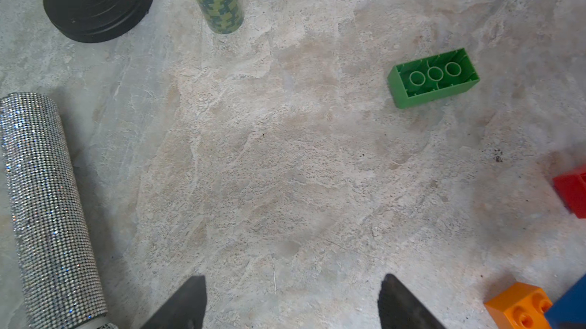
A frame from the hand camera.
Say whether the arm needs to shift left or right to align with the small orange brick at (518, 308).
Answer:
right
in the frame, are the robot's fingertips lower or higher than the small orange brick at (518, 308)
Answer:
higher
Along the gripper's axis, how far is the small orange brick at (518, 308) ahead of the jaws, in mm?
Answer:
36 millimeters
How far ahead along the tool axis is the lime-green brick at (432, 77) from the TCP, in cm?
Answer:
15.2 centimeters
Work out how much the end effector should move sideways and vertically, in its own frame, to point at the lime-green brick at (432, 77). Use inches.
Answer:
right by 4.8 inches, then up by 1.6 inches
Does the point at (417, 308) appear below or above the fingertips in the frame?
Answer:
below
